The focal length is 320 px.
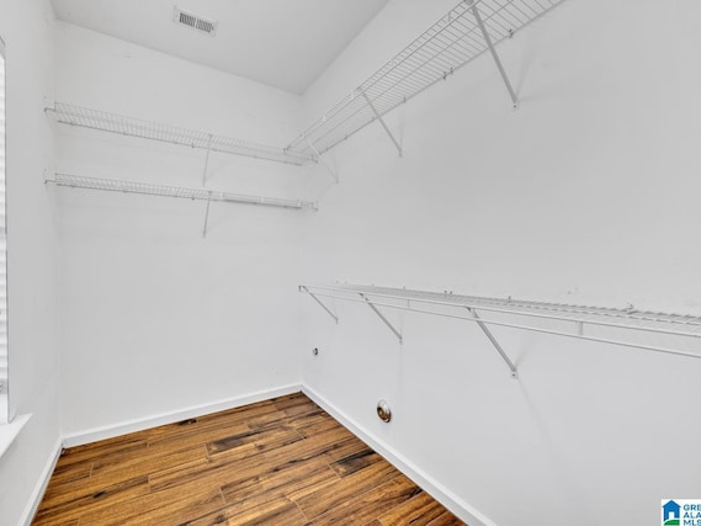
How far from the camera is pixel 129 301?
82.7 inches

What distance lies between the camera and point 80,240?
1952mm

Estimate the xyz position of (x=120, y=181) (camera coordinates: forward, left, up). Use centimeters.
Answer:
(202, 148, 52)

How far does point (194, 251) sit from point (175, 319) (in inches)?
19.6

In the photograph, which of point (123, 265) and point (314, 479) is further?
point (123, 265)

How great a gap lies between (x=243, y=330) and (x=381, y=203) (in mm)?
1487

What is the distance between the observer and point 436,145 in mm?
1577

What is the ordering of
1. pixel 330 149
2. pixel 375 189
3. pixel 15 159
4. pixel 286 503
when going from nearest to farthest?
pixel 15 159
pixel 286 503
pixel 375 189
pixel 330 149

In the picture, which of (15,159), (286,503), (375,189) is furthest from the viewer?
(375,189)

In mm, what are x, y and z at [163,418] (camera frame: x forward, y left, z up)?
(2193, 1303, -1075)

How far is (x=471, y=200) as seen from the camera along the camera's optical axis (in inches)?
55.9

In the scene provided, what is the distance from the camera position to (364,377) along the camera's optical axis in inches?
82.3

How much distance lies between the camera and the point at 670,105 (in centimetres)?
91

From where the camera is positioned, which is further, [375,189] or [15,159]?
[375,189]

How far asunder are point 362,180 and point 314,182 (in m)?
0.68

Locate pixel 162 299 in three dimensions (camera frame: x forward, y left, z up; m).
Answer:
(2.21, 1.32, -0.26)

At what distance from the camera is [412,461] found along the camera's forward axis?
5.69 ft

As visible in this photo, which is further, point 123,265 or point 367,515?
point 123,265

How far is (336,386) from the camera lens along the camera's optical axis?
2356 mm

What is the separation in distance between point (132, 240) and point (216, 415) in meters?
1.38

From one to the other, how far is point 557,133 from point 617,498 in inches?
45.7

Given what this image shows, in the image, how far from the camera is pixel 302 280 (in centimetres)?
279

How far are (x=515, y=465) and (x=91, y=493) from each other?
6.44ft
